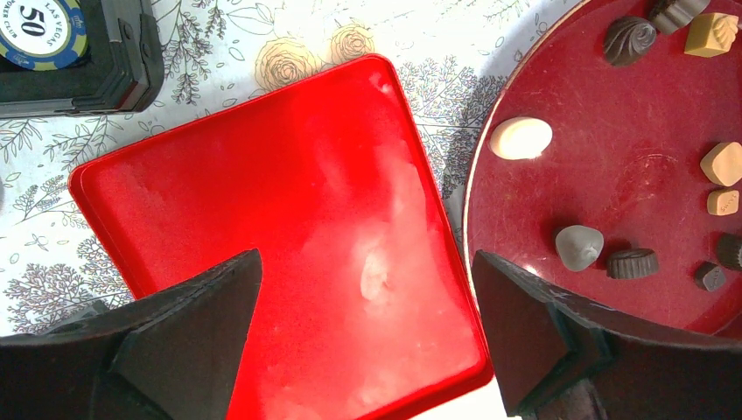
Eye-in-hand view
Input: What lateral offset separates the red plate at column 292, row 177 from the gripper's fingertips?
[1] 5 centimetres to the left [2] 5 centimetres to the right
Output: 1
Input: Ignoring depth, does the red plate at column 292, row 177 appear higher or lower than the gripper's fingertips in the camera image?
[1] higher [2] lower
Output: 1
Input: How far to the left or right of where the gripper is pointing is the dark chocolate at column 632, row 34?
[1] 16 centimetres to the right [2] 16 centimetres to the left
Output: 1
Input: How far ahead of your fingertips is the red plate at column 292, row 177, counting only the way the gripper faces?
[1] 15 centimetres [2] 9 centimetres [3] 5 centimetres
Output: 2
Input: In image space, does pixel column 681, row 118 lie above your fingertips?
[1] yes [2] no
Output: 1
